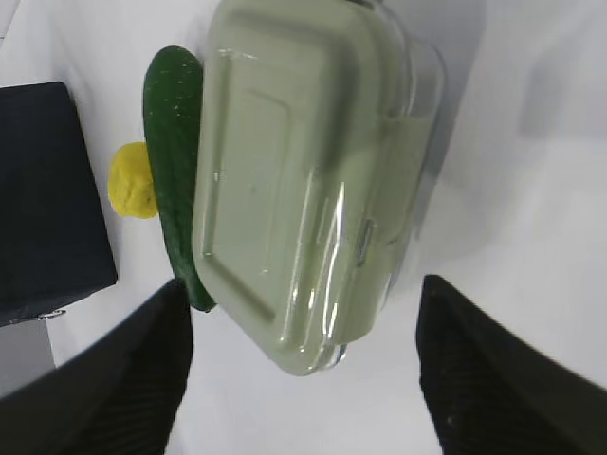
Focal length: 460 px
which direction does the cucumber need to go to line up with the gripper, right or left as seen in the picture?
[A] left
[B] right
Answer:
[B] right
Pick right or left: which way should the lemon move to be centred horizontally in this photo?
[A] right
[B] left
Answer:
[A] right
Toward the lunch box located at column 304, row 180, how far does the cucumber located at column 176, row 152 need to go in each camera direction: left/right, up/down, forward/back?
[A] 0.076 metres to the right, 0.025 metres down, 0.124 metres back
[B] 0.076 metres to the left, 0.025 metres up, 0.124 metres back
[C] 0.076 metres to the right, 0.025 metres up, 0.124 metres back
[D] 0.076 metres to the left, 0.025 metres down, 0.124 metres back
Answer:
[A] 0.076 metres to the right, 0.025 metres down, 0.124 metres back
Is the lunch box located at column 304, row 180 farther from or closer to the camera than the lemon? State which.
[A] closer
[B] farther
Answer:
[A] closer
